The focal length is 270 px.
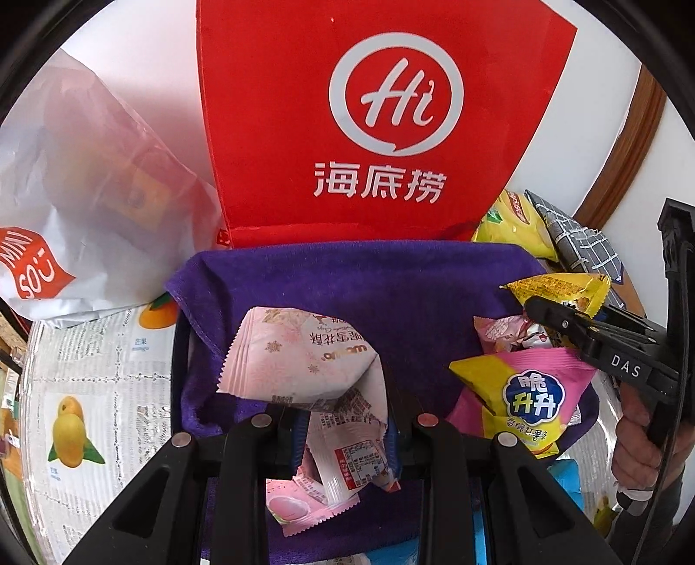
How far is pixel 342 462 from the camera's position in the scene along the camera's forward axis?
116 millimetres

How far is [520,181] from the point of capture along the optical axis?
1.081 feet

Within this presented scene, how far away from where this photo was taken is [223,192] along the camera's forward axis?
15.6cm

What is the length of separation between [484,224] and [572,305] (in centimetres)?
13.9

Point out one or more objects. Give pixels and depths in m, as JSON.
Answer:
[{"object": "pink-and-yellow packet", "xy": [521, 391], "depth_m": 0.115}, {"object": "purple towel", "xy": [347, 287], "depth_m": 0.221}]

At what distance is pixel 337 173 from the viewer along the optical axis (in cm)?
16.1

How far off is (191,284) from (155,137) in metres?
0.124

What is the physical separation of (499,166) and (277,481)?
25.9 cm

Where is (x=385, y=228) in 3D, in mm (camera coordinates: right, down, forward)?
(34, -59, 208)

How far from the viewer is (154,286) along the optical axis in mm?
177

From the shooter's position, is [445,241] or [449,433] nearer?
[449,433]

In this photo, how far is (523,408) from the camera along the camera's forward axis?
11.1cm

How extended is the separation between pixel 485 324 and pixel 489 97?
0.590 ft

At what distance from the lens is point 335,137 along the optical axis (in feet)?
0.455

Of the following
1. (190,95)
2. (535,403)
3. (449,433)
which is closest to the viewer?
(449,433)

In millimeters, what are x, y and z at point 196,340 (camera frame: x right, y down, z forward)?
(-101, 27, 164)

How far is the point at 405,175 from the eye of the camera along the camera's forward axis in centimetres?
16.8

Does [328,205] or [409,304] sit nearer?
[328,205]
